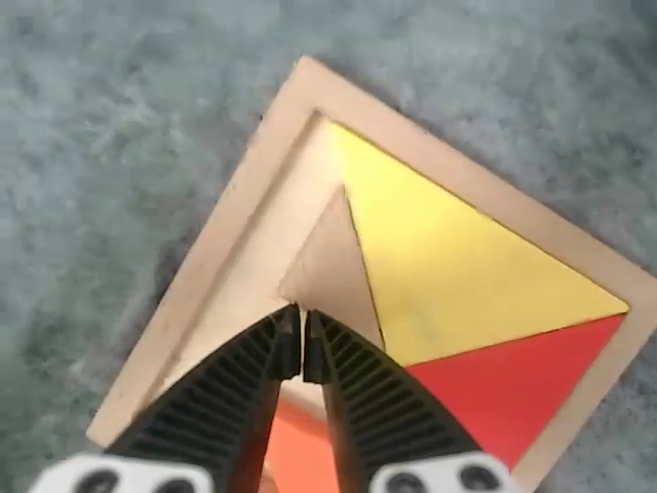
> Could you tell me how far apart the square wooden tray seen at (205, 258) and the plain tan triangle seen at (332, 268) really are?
3.5 cm
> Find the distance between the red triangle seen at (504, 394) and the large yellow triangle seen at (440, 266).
4.1 cm
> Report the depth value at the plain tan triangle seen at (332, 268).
13.0 cm
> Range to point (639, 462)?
14.6 cm
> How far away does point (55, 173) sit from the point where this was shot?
12.9 cm
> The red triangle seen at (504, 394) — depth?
13.1 cm
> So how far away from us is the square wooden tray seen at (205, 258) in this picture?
12.6 cm
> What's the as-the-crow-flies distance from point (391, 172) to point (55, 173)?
9.2 cm
